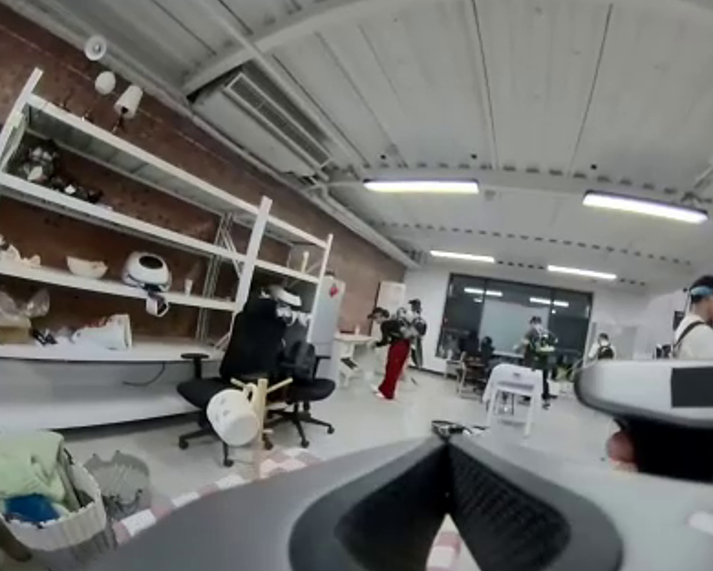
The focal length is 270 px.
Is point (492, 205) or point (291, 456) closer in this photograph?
point (291, 456)

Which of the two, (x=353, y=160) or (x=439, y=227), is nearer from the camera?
(x=353, y=160)

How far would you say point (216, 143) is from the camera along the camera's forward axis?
2.599 meters

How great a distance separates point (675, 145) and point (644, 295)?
4.117m

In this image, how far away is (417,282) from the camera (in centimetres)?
551.2

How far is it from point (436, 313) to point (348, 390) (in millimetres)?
2392

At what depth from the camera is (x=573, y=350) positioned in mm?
3886

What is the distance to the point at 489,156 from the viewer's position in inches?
90.43

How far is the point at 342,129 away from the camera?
2614 millimetres

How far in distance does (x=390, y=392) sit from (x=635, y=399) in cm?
397.1

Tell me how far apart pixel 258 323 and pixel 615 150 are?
3.268m

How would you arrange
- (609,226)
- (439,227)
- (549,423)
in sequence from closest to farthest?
(609,226)
(549,423)
(439,227)

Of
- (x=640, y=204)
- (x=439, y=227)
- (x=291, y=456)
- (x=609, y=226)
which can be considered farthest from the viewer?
(x=439, y=227)

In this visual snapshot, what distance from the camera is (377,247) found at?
18.515 feet

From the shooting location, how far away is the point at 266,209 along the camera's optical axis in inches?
99.09

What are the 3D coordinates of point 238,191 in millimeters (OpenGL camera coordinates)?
(-1279, 990, -2928)

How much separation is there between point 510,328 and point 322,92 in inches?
184.24

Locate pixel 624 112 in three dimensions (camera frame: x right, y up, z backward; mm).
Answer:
(1723, 1285, -1140)

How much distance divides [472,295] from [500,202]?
7.675ft

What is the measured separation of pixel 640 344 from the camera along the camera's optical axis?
3.301 metres

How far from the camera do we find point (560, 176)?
206.6cm

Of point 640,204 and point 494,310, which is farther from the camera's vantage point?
point 494,310

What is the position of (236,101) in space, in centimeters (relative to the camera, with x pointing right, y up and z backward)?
(-102.3, 144.4, -203.0)
